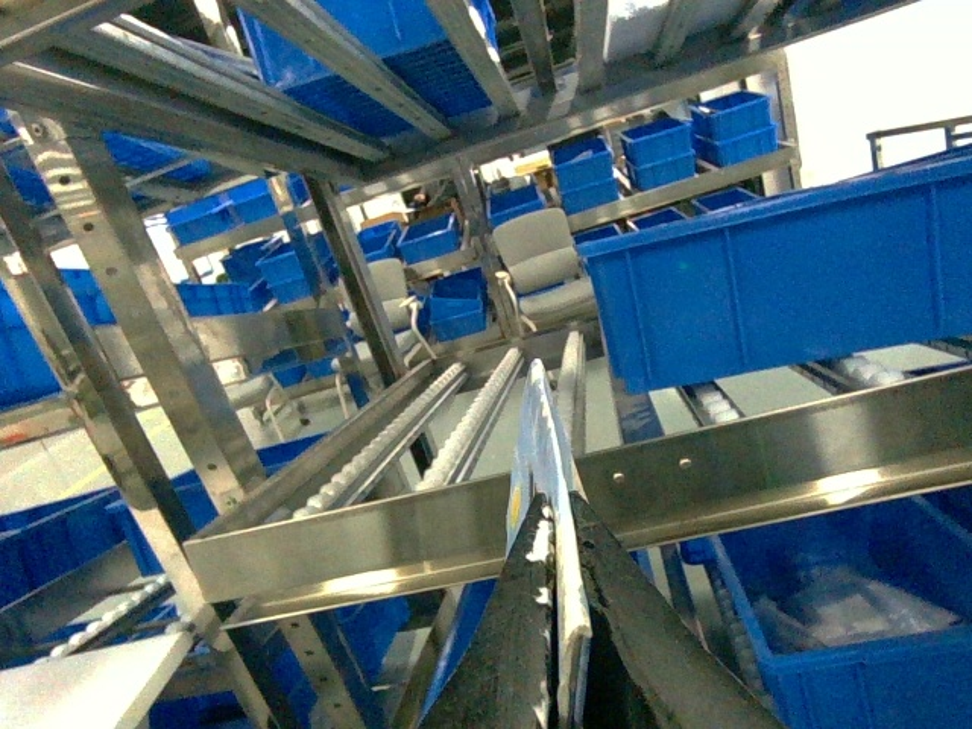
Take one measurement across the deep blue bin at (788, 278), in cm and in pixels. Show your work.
Real size ≈ 17.7 cm
Edge pixels: (774, 198), (804, 362)
Apparent size = √((804 - 774)² + (362 - 198)²) = 167 px
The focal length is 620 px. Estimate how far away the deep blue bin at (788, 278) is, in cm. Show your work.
Distance = focal length × real size / apparent size = 620 × 17.7 / 167 = 65.7 cm
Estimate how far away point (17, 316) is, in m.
0.762
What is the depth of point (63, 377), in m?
0.669
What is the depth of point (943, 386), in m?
0.492
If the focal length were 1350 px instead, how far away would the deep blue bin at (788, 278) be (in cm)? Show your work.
Distance = focal length × real size / apparent size = 1350 × 17.7 / 167 = 143.1 cm
